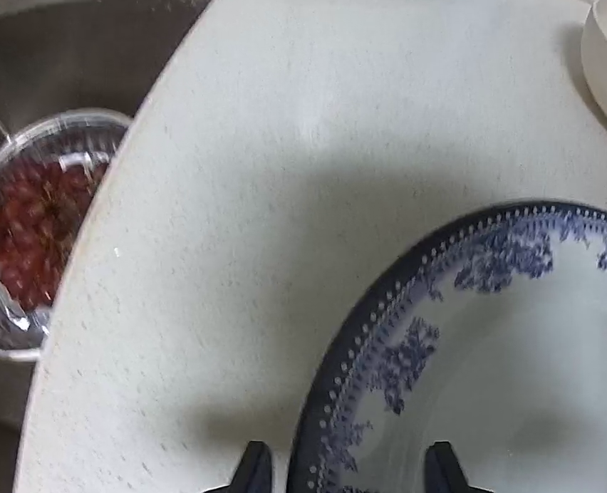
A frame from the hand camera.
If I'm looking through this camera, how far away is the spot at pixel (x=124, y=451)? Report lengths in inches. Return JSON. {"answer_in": 5.1}
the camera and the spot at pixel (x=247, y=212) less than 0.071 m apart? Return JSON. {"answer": false}
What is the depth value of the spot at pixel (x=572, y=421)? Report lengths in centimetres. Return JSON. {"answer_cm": 13.1}
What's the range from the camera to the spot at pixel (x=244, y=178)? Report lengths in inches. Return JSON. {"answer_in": 7.0}
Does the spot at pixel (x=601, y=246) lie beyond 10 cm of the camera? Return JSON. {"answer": true}
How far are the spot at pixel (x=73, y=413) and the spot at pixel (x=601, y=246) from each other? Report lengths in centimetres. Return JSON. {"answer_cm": 20.9}
